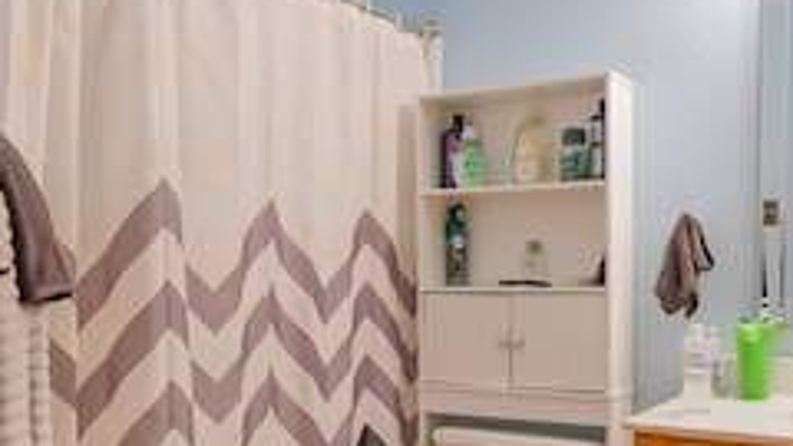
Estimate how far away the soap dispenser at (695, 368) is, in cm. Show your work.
Edge pixels: (696, 314), (697, 410)
Physical size ≈ 24.4 cm
Size in pixels = √((697 − 696)² + (410 − 314)²) = 96 px
Focal length ≈ 870 px
Depth = focal length × physical size / size in pixels = 870 × 24.4 / 96 = 221.1 cm
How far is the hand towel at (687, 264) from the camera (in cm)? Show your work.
Edge pixels: (696, 217), (663, 314)
Physical size ≈ 27.8 cm
Size in pixels = √((696 − 663)² + (314 − 217)²) = 102 px
Depth = focal length × physical size / size in pixels = 870 × 27.8 / 102 = 237.1 cm
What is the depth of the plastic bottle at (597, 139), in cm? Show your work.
Edge pixels: (597, 99), (597, 179)
Physical size ≈ 22.6 cm
Size in pixels = 179 − 99 = 80 px
Depth = focal length × physical size / size in pixels = 870 × 22.6 / 80 = 245.8 cm
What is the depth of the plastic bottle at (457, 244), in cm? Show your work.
Edge pixels: (456, 203), (455, 286)
Physical size ≈ 26.0 cm
Size in pixels = √((456 − 455)² + (286 − 203)²) = 83 px
Depth = focal length × physical size / size in pixels = 870 × 26.0 / 83 = 272.5 cm
